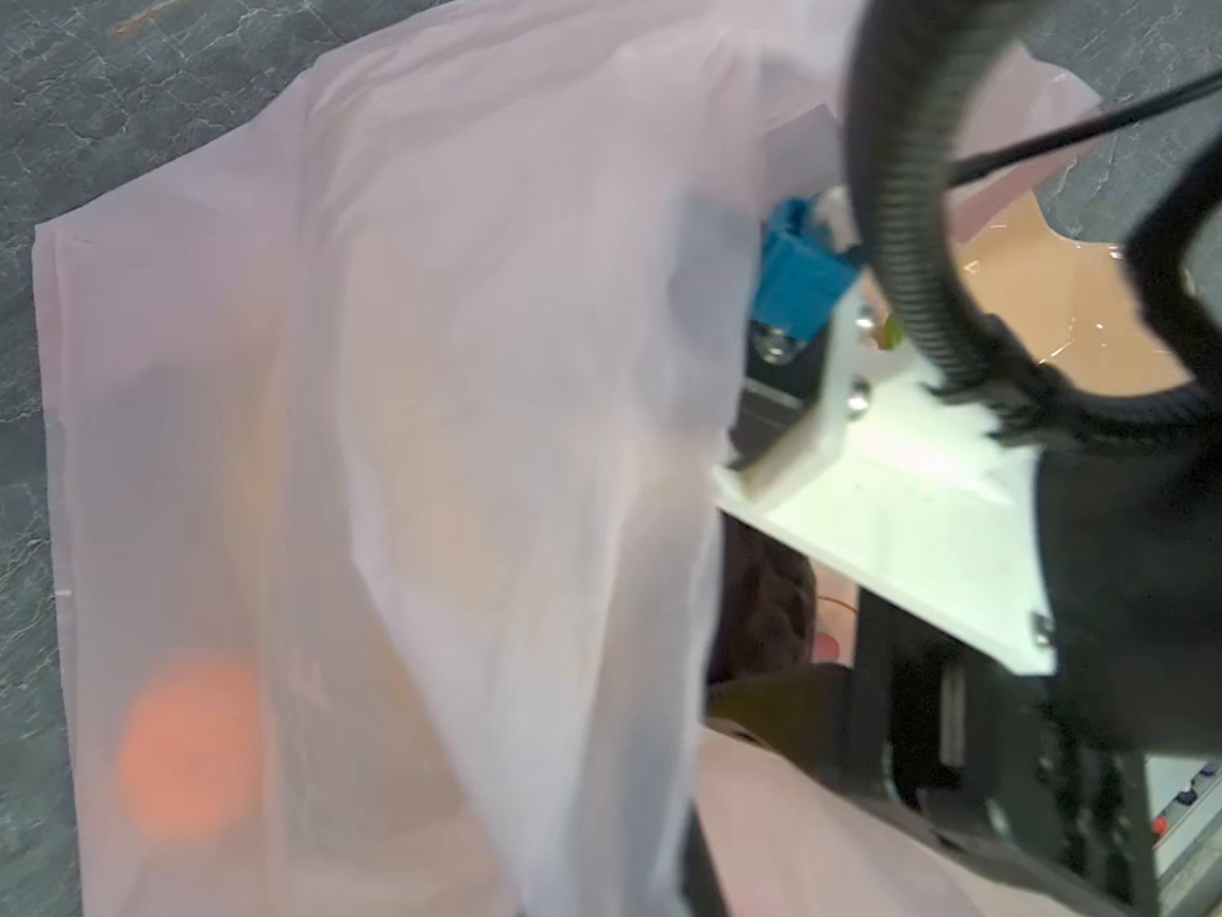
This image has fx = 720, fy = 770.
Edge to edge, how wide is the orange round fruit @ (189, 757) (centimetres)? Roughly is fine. 5 centimeters
